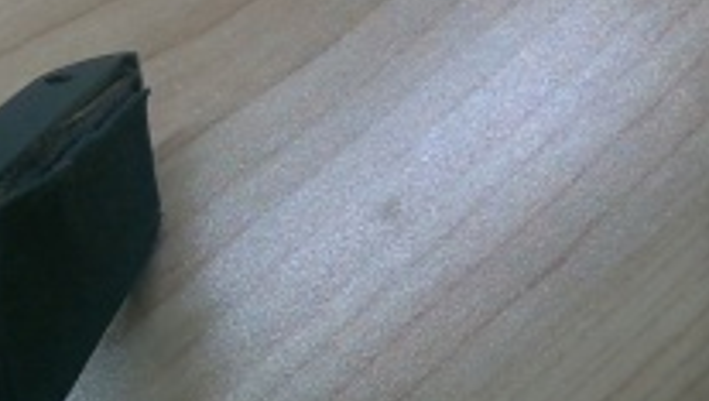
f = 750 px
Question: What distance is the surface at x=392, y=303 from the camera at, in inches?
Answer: 4 inches

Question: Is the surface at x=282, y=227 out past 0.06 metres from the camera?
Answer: yes

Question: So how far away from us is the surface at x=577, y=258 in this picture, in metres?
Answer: 0.10 metres

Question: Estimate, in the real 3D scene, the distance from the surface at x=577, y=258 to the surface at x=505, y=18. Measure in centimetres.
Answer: 4 centimetres

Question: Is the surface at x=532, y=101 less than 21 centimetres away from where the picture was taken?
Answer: yes

